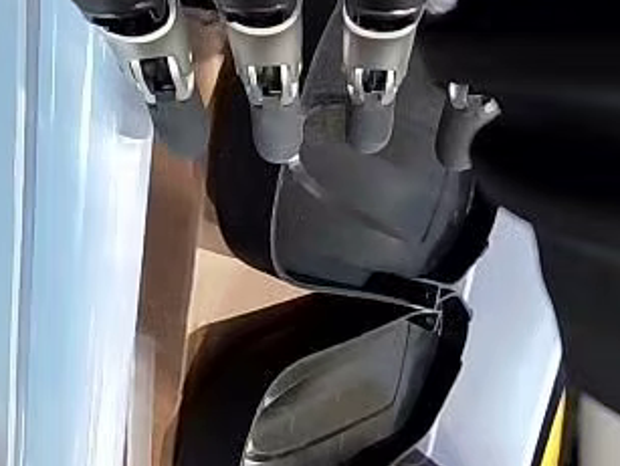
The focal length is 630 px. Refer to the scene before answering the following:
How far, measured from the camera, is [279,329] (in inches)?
12.39

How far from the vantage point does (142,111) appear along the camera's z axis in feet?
0.52

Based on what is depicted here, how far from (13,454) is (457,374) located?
14.37 inches

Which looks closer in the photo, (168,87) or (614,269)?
(614,269)

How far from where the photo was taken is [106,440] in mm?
175

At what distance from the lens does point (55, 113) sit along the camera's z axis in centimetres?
15.6

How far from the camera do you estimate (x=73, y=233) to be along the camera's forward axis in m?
0.16

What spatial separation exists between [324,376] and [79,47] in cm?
26.1

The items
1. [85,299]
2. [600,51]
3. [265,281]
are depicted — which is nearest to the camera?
[600,51]

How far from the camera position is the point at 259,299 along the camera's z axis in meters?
0.31

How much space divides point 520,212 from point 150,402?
0.27m

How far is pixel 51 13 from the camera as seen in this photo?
5.95 inches

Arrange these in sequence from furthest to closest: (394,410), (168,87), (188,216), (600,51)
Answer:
(394,410) → (188,216) → (168,87) → (600,51)

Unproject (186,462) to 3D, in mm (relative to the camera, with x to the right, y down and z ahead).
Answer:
(-56, 105, 282)

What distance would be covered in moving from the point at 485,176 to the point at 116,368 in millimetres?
133

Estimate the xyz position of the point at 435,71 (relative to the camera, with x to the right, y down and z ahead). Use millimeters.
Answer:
(14, -18, 71)

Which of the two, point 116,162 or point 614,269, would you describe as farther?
point 116,162

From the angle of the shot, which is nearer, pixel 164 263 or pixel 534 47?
pixel 534 47

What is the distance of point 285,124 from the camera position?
6.68 inches

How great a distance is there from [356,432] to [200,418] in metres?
0.16

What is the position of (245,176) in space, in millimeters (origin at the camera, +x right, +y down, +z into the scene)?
(-25, -22, 247)

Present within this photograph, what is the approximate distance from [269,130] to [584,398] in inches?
4.85

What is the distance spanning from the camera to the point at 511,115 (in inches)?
2.46
